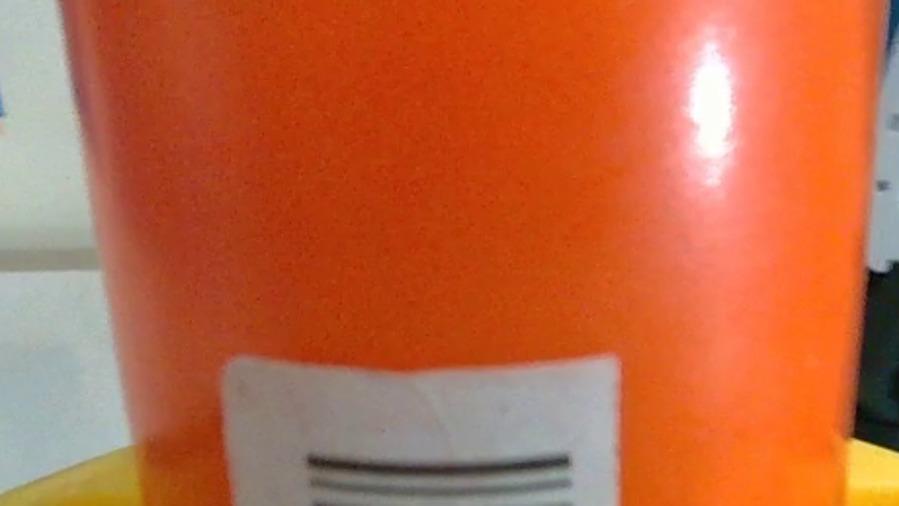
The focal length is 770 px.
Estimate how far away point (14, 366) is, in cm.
56.4
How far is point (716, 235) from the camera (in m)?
0.048
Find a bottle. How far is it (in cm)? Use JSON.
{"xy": [470, 182], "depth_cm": 4.5}
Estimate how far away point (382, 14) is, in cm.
4.3
